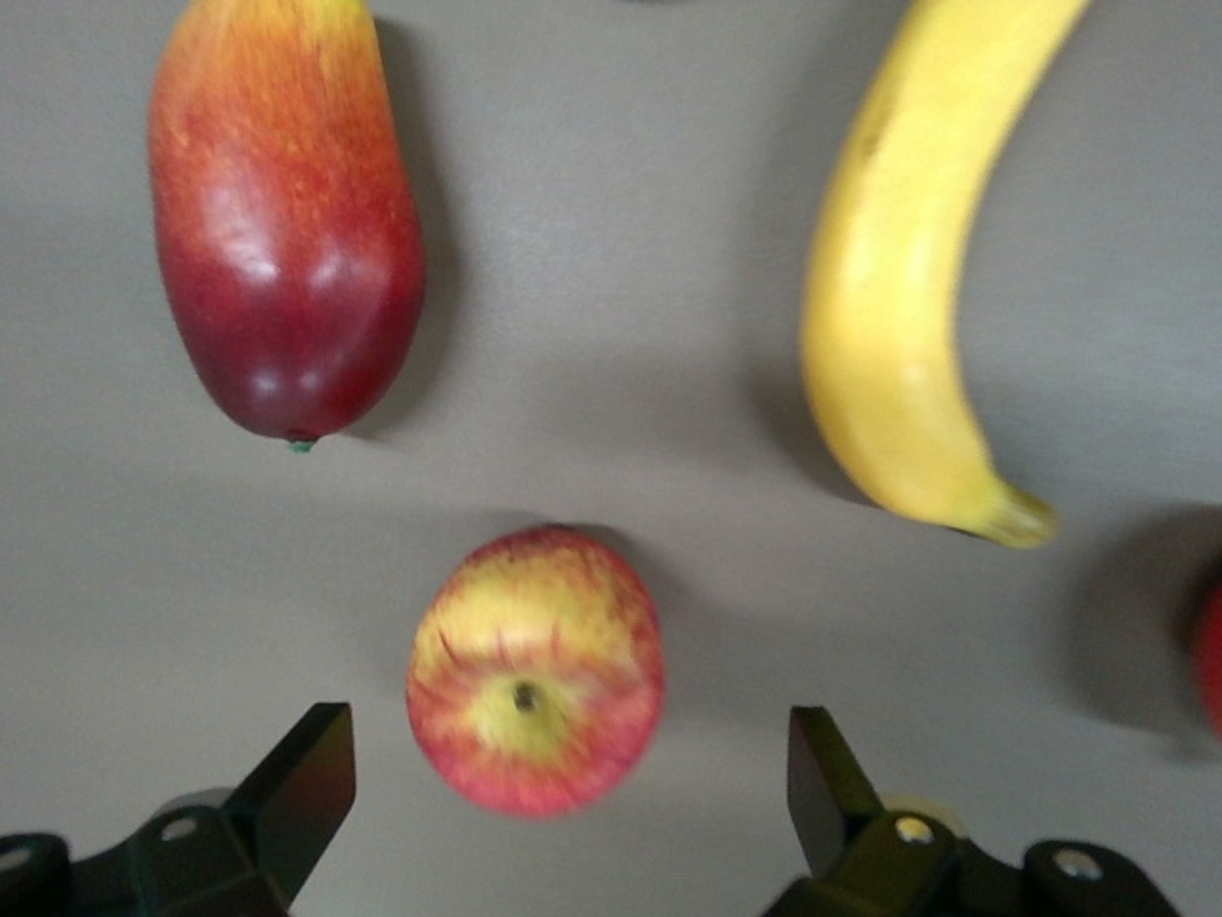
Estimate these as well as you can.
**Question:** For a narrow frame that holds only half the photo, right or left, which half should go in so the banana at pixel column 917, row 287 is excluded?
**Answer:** Left

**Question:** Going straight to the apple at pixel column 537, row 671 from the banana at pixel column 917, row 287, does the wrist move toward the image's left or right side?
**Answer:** Left

